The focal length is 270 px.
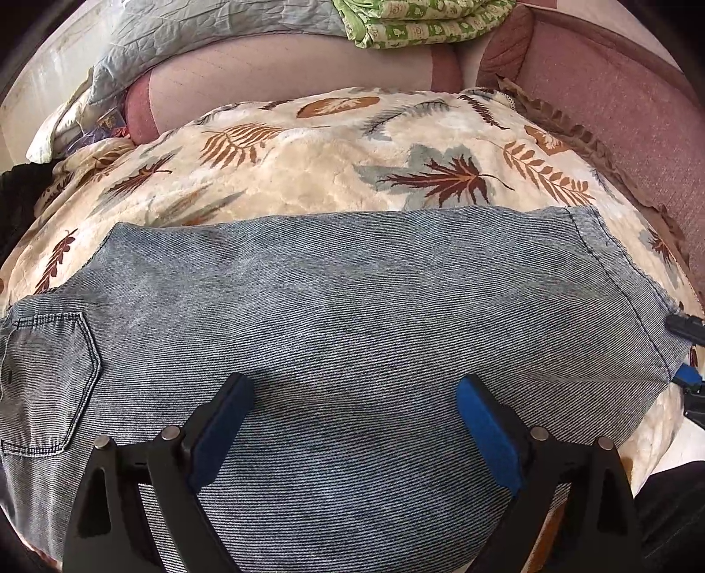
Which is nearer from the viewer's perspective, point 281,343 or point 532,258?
point 281,343

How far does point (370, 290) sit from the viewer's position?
0.130m

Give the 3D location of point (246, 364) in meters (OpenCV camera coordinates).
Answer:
(-0.045, 0.027, 0.108)

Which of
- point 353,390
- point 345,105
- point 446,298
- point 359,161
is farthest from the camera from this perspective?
point 345,105

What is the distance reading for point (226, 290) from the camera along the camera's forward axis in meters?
0.134

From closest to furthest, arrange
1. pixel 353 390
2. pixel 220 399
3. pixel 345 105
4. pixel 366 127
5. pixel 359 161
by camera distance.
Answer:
pixel 220 399, pixel 353 390, pixel 359 161, pixel 366 127, pixel 345 105

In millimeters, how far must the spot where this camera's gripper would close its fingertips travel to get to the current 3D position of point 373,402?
33

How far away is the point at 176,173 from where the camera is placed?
239 mm

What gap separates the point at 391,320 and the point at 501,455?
0.245ft

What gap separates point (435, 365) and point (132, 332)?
0.521 feet

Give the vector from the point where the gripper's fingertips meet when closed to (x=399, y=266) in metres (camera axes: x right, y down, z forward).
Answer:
(0.026, -0.054, 0.009)

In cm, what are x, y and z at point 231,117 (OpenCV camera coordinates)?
(-19.5, -30.2, 33.2)

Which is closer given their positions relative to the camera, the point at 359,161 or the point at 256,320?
the point at 256,320

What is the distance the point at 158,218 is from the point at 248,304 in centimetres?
15.9

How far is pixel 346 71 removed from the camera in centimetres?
40.1

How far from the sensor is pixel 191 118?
0.388 meters

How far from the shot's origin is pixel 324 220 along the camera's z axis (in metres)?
0.155

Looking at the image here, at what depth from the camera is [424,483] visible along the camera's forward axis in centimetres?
8.0

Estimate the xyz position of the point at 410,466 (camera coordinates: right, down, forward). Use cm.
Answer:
(2.2, 6.0, 8.5)

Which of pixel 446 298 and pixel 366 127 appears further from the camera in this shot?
pixel 366 127

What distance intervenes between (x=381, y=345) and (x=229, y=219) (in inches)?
5.92

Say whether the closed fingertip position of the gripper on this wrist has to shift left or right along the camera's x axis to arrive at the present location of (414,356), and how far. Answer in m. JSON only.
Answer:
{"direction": "right", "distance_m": 0.027}

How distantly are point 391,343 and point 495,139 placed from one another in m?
0.337

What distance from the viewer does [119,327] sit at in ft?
0.380

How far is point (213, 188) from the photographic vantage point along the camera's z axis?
21.0 cm

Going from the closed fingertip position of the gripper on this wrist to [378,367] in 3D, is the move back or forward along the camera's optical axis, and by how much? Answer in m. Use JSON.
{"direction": "back", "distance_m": 0.023}

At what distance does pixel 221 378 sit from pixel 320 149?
0.193 metres
